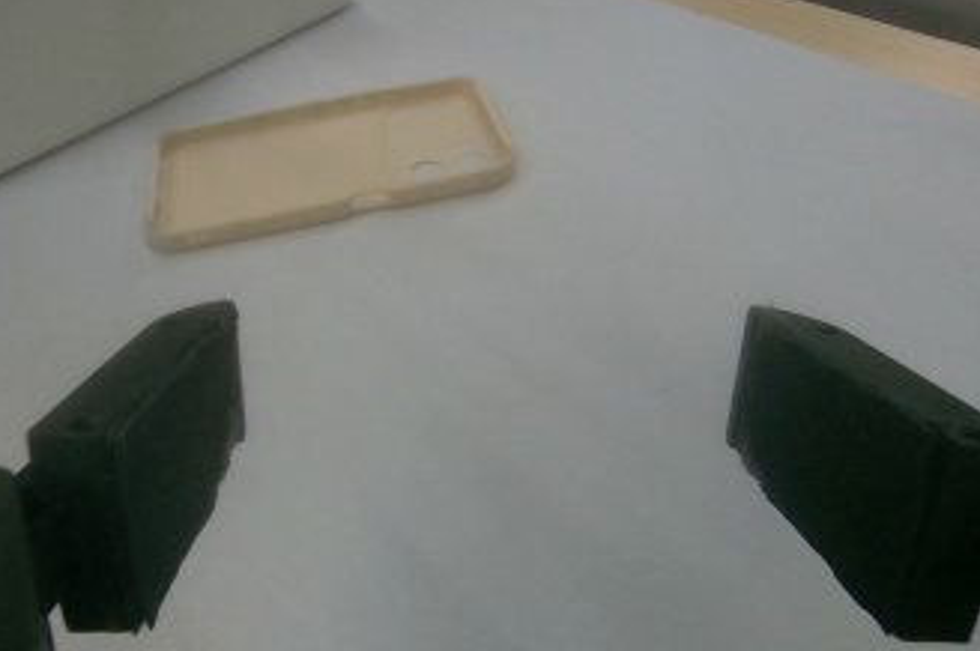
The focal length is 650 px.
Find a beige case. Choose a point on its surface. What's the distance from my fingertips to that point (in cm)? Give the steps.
Where the fingertips would meet: pixel (477, 330), depth ≈ 11.2 cm
Beige case: pixel (318, 162), depth ≈ 31.3 cm
Forward = object depth - fingertip depth = 31.3 - 11.2 = 20.1 cm
Right of the fingertips ≈ -6.1 cm
Down from the fingertips ≈ -6.9 cm
Total distance = √(forward² + right² + down²) = √(20.1² + (-6.1)² + (-6.9)²) = 22.1 cm
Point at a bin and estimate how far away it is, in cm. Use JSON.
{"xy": [76, 25], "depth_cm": 30.7}
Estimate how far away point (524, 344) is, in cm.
23.8
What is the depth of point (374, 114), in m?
0.336
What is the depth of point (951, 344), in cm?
22.5
